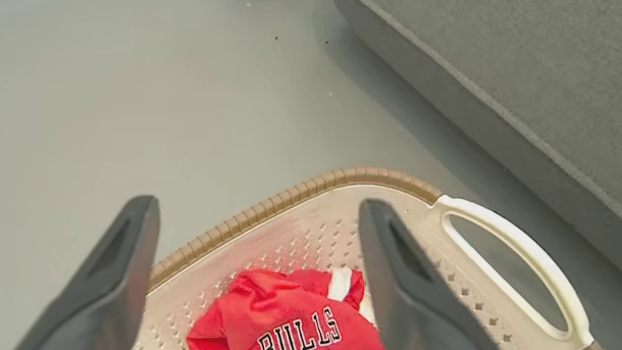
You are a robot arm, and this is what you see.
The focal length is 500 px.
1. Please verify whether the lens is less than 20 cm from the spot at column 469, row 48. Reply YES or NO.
NO
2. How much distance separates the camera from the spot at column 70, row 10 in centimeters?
Along the camera's viewing axis, the spot at column 70, row 10 is 59.9 cm out.
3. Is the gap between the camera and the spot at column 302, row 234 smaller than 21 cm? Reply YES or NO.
NO
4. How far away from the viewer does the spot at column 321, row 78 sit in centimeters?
The range from the camera to the spot at column 321, row 78 is 59.0 cm.
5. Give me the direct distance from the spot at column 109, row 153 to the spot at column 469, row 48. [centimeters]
The distance from the spot at column 109, row 153 to the spot at column 469, row 48 is 34.8 cm.
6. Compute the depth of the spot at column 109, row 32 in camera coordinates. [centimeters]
Relative to the camera, the spot at column 109, row 32 sits at a depth of 58.7 cm.
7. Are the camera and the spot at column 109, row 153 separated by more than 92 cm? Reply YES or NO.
NO
